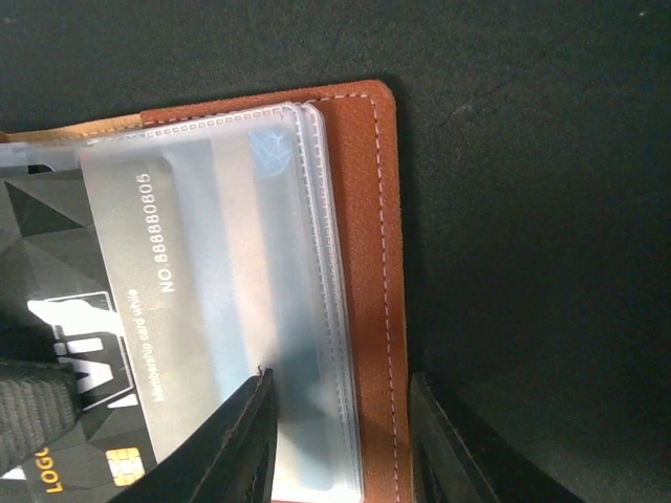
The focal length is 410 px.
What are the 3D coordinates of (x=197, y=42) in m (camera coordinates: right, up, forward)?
(-0.031, 0.049, 0.095)

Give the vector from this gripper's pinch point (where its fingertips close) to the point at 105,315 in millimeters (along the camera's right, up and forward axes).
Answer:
(-57, 18, 2)

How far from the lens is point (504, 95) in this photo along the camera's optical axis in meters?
0.08

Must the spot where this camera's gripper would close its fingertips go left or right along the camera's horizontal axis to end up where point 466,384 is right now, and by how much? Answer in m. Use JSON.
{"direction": "right", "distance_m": 0.028}

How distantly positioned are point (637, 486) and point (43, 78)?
173 millimetres

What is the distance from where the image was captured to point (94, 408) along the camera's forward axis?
10.4 cm

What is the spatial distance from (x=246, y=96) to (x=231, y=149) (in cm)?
1.6

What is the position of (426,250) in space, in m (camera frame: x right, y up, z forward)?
(0.021, 0.000, 0.090)

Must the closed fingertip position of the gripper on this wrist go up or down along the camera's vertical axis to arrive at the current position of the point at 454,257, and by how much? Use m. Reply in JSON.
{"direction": "up", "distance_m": 0.032}

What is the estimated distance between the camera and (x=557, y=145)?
3.19 inches

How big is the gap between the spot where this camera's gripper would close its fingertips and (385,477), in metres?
0.03

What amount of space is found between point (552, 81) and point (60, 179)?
108 millimetres

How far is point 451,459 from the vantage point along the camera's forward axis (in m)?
0.06

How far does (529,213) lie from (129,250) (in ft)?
0.29

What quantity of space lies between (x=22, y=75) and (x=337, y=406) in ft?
0.39

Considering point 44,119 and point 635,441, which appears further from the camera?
point 44,119

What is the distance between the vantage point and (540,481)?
0.05 m

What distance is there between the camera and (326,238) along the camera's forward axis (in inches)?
3.39

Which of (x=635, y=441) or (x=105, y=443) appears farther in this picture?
(x=105, y=443)

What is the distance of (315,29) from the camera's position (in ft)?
0.29

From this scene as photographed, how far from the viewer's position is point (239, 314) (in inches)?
3.66

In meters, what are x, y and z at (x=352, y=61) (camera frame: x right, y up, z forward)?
(0.005, 0.041, 0.088)

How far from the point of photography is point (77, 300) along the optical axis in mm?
98

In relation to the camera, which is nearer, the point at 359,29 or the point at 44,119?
the point at 359,29

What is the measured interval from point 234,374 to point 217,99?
0.07 m
